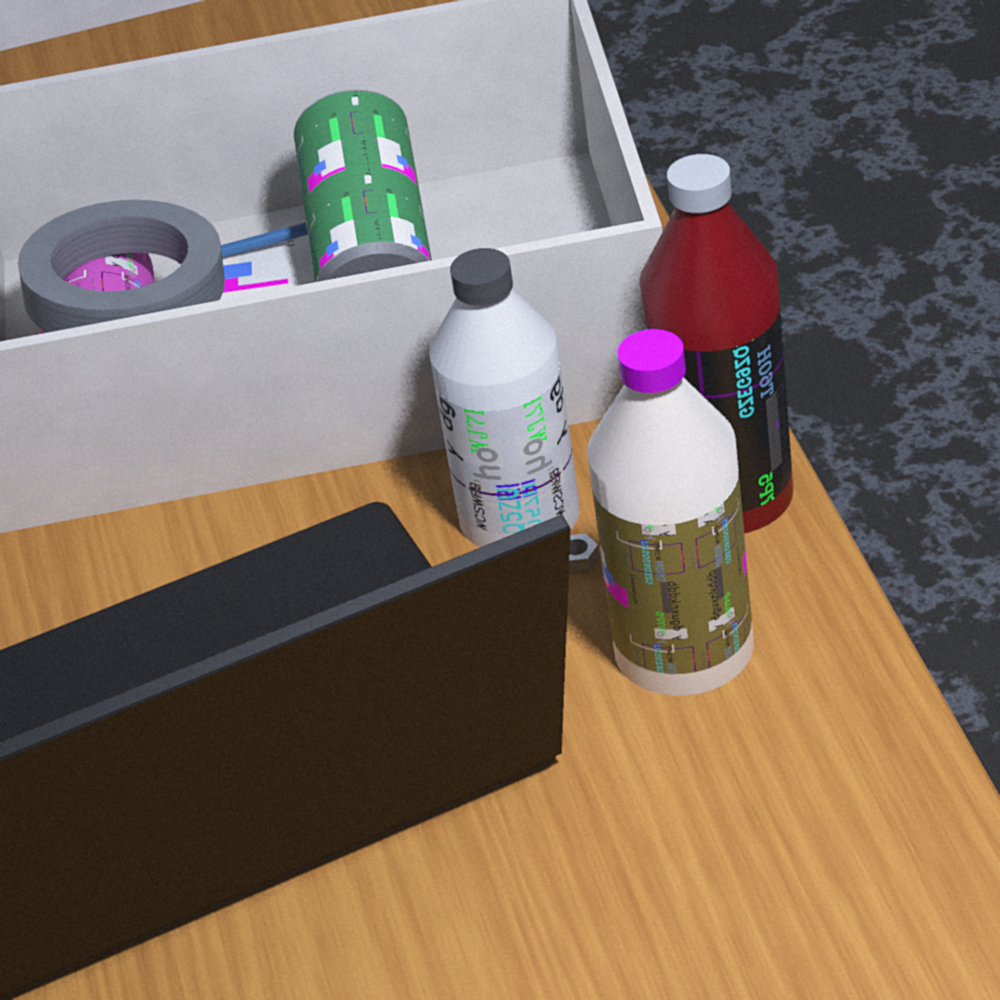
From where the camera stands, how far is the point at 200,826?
124.3 centimetres

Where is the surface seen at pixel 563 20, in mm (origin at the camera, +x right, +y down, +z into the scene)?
(38, -285, 1676)

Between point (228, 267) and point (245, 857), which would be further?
point (228, 267)

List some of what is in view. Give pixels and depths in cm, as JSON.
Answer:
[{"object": "nut", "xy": [586, 556], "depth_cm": 145.0}, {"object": "bottle", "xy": [725, 326], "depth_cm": 137.5}]

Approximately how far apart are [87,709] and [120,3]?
89.9 centimetres

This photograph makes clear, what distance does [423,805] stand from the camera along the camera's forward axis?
1.326 meters

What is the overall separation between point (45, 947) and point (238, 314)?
0.366 m

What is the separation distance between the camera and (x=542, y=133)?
5.660 ft

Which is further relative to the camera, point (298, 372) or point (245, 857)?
point (298, 372)

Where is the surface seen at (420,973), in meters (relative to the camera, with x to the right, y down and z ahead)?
(-0.036, 0.213, 1.270)

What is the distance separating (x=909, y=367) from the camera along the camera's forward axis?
2.610 m

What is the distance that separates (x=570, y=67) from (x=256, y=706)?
636mm

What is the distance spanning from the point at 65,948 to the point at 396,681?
20.2 centimetres

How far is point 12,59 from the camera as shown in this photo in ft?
6.277

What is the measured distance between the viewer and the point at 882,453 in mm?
2524

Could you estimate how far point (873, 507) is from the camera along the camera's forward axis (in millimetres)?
2471

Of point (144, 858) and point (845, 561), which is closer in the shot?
point (144, 858)

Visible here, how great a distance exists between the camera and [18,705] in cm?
141.6
